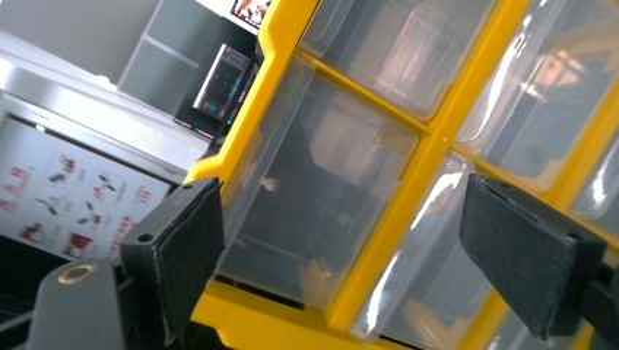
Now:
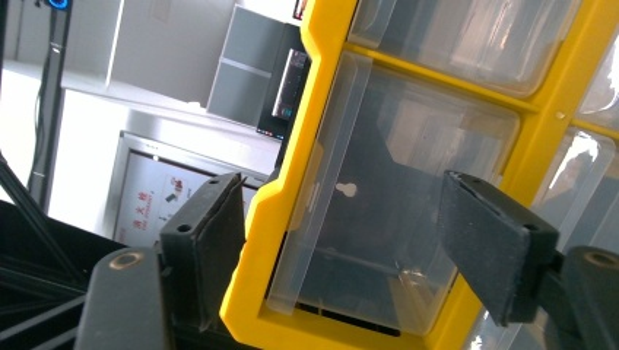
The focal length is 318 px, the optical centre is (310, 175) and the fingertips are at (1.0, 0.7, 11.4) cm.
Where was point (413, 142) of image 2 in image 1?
[334, 148]
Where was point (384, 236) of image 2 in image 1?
[298, 230]
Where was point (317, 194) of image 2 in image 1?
[251, 174]
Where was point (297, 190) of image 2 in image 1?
[234, 167]
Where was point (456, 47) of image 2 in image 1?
[380, 72]
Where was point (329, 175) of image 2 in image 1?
[263, 160]
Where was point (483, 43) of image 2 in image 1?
[401, 74]
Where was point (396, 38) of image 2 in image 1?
[335, 53]
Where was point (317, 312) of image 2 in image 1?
[233, 284]
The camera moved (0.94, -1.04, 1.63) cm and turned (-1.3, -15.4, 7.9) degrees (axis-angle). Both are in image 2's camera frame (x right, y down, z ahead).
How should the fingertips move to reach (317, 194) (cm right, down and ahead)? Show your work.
In image 1: (251, 174)
Lens distortion: small
Corrected for the turn = (251, 174) rotated by (1.3, 15.4, -7.9) degrees = (337, 169)
Shift in y = 169 - 194 = -25 px
Pixels from centre = 169 - 175 = -6 px
Depth = (focal length · move down - pixels from centre · move ahead) / shift = (318 · (-1.04) - (-6) · 1.63) / (-25) = (-330.72 - (-9.78)) / (-25) = -320.94 / (-25) = 12.8 cm
Right of the camera = (x - centre x) · depth / focal length = (317 - 310) · 12.8 / 318 = 0.3 cm
Down from the camera = (y - centre y) · depth / focal length = (194 - 175) · 12.8 / 318 = 0.8 cm
Offset = (right, down, depth) - fingertips = (0.3, 0.8, 12.8) - (1.0, 0.7, 11.4) = (-0.7, 0.1, 1.4) cm
Is that point where the fingertips would close? maybe
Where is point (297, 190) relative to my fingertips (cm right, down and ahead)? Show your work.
In image 1: (234, 167)
Lens distortion: small
Corrected for the turn = (234, 167) rotated by (1.3, 15.4, -7.9) degrees = (320, 165)
Shift in y = 165 - 190 = -25 px
Pixels from centre = 165 - 175 = -10 px
Depth = (focal length · move down - pixels from centre · move ahead) / shift = (318 · (-1.04) - (-10) · 1.63) / (-25) = (-330.72 - (-16.3)) / (-25) = -314.42 / (-25) = 12.6 cm
Right of the camera = (x - centre x) · depth / focal length = (297 - 310) · 12.6 / 318 = -0.5 cm
Down from the camera = (y - centre y) · depth / focal length = (190 - 175) · 12.6 / 318 = 0.6 cm
Offset = (right, down, depth) - fingertips = (-0.5, 0.6, 12.6) - (1.0, 0.7, 11.4) = (-1.5, -0.1, 1.2) cm
Is that point where the fingertips would close? maybe
